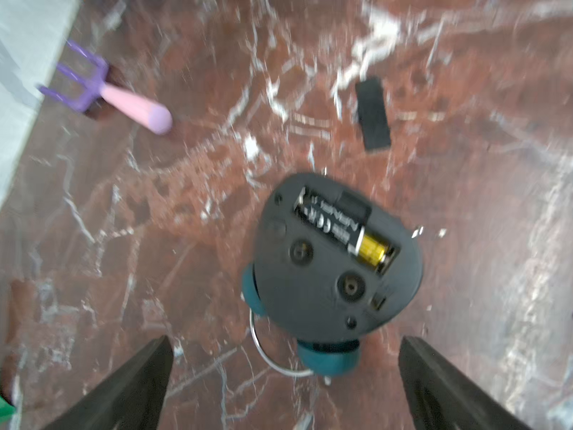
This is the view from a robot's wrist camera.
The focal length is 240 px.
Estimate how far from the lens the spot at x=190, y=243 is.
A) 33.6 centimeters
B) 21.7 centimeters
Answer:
B) 21.7 centimeters
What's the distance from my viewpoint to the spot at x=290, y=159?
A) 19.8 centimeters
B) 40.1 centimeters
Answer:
A) 19.8 centimeters
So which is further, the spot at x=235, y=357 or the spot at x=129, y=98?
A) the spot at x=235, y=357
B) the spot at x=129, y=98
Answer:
B) the spot at x=129, y=98
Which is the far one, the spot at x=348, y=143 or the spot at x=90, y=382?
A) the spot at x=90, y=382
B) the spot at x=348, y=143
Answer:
A) the spot at x=90, y=382
